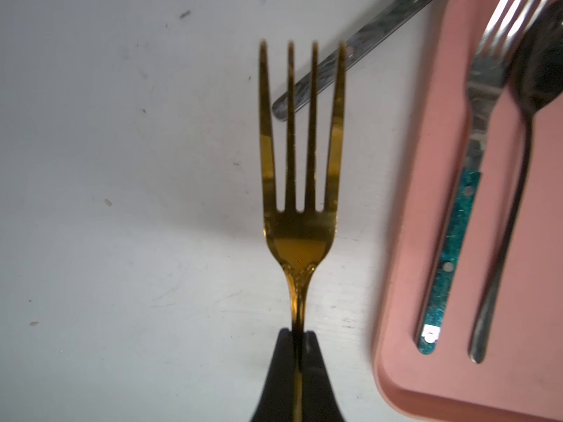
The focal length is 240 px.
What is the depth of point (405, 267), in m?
0.159
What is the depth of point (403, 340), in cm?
16.3
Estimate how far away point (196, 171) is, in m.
0.160
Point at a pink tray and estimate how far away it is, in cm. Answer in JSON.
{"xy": [560, 370], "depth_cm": 16.3}
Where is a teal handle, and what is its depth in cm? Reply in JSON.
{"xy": [447, 261], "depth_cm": 15.0}
